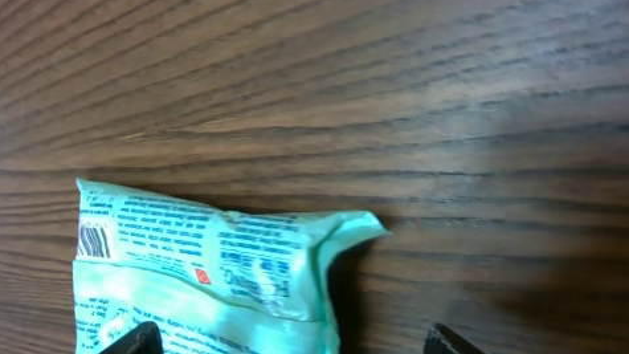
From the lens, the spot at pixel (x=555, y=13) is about 0.103 meters away.
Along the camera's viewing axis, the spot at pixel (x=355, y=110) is 0.125 meters out.
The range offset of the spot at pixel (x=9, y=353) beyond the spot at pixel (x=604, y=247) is 0.109 meters.
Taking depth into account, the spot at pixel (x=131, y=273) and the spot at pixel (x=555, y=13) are 0.139 meters apart.
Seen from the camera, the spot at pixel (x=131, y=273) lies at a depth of 0.136 meters.
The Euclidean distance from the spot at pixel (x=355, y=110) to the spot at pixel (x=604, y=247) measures 0.069 meters.
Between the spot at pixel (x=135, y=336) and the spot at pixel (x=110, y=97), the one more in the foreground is the spot at pixel (x=135, y=336).
